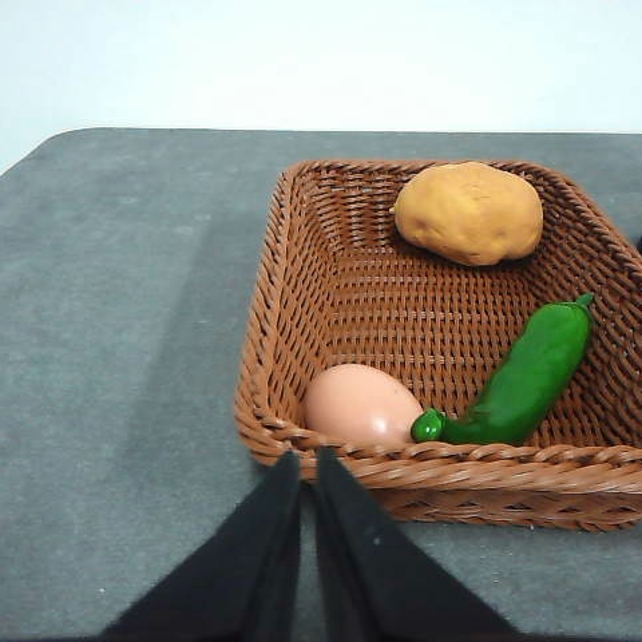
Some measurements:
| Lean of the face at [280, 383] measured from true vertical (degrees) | 19 |
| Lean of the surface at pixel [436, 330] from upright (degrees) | 90 |
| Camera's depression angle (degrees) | 34 |
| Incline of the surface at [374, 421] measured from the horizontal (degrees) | 17 |
